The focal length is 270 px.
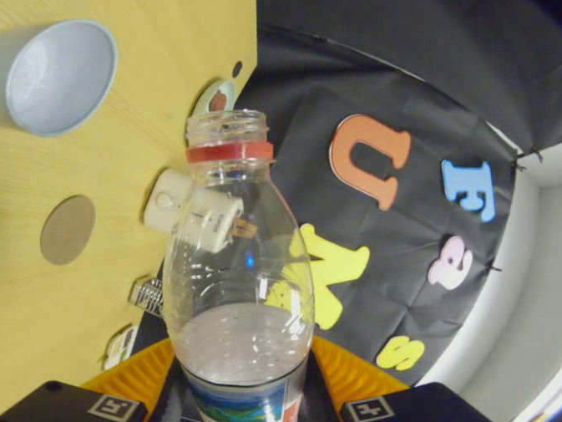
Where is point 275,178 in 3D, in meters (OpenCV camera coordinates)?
(-0.013, -0.111, 0.808)

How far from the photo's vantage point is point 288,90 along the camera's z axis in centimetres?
79.7

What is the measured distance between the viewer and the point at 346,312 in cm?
87.0

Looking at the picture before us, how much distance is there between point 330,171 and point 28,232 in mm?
788

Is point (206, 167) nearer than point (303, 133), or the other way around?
point (206, 167)

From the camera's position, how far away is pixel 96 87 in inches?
4.73

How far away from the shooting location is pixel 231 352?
85 mm

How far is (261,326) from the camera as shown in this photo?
8.7 cm

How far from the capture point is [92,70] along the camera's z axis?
0.364 ft

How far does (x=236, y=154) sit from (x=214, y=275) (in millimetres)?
47

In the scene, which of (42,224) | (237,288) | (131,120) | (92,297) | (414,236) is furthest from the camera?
(414,236)

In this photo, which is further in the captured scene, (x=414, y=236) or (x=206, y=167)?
(x=414, y=236)

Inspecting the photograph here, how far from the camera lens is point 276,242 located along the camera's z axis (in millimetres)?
92

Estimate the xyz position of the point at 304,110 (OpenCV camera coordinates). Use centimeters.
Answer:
(8.2, -36.3, 81.3)

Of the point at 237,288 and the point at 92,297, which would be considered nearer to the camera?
the point at 237,288

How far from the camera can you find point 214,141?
91 millimetres

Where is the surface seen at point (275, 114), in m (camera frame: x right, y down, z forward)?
(-0.010, -0.339, 0.797)

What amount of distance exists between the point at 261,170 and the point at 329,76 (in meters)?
0.901

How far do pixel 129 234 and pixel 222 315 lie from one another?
0.436 metres

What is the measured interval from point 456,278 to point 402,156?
63.6cm

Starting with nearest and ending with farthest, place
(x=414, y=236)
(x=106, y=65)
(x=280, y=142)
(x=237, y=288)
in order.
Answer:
1. (x=237, y=288)
2. (x=106, y=65)
3. (x=280, y=142)
4. (x=414, y=236)

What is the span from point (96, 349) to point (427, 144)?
49.39 inches

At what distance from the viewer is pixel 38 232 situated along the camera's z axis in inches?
8.55
